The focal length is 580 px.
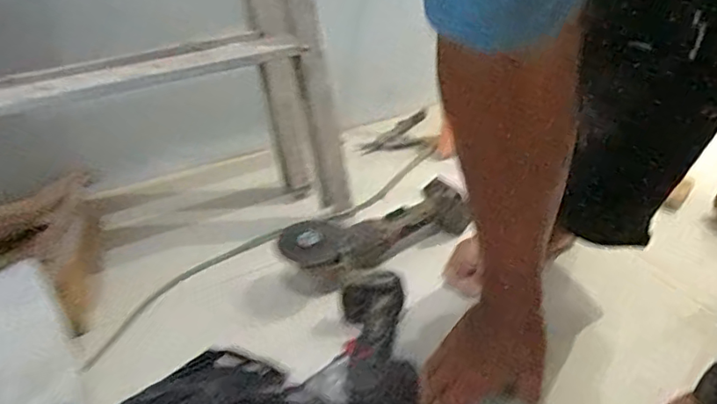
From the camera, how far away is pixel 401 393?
2.219 feet

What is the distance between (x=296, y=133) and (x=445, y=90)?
60.4 centimetres

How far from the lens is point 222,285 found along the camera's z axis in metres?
0.895

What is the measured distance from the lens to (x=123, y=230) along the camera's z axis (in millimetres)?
1020

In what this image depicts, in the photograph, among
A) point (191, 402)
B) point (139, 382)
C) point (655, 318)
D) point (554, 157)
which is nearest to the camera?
point (554, 157)

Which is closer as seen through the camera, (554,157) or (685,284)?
(554,157)

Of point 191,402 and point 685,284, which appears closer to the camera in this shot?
point 191,402

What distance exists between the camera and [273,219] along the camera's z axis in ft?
3.439

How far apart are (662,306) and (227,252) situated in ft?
3.842

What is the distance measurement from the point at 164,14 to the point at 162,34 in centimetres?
4.1

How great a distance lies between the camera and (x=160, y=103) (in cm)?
134.8

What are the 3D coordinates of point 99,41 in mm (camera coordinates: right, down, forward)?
(-465, -288, 1045)

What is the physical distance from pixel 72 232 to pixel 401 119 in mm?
728

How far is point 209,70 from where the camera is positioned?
2.681ft

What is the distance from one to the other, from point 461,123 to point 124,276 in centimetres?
65.6

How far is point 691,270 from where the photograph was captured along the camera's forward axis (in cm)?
152.1

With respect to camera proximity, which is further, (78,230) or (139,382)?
(78,230)

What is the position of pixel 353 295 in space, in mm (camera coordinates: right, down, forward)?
(-7, 128, 796)

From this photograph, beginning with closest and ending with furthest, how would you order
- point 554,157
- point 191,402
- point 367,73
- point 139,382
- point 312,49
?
point 554,157
point 191,402
point 139,382
point 312,49
point 367,73

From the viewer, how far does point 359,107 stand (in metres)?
1.303

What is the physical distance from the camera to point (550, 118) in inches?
16.64

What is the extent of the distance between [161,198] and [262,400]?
0.568 metres

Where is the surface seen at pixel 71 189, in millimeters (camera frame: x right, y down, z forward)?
(-515, -23, 1043)
